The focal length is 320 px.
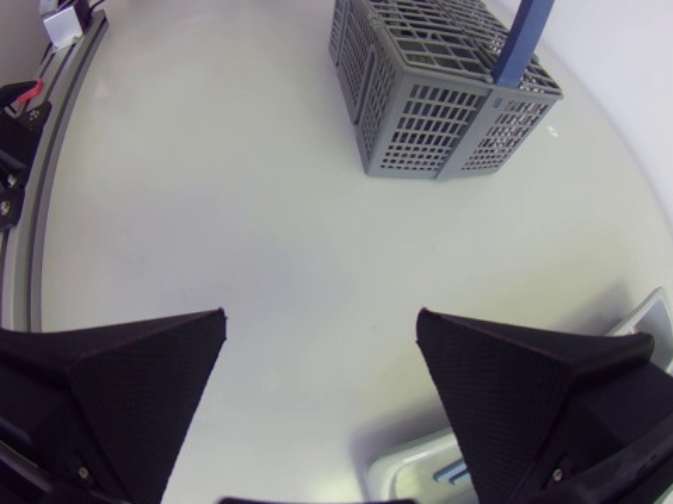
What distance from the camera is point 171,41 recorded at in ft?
1.062

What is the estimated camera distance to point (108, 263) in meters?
0.208

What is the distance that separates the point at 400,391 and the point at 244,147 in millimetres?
236

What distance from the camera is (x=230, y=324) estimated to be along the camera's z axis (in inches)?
8.19

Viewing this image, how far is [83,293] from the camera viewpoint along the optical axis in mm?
195

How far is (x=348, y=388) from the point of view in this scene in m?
0.202

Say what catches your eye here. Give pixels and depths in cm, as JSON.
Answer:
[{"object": "basket", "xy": [442, 84], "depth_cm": 16.7}]

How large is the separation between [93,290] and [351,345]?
0.205 m

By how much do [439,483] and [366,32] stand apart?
0.334 metres

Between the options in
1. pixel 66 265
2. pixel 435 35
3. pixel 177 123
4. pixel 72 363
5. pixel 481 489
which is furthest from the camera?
pixel 177 123

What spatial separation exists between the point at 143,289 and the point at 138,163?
4.85 inches

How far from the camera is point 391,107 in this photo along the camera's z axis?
0.189 meters

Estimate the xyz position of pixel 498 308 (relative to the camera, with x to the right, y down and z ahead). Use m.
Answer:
(0.134, 0.048, 0.237)

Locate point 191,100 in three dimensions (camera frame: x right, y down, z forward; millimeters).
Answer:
(-151, -158, 281)

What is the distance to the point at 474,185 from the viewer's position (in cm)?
28.2

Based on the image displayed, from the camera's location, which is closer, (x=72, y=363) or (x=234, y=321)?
(x=72, y=363)

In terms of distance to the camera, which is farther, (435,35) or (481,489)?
(435,35)

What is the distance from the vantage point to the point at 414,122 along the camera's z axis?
20.1 centimetres
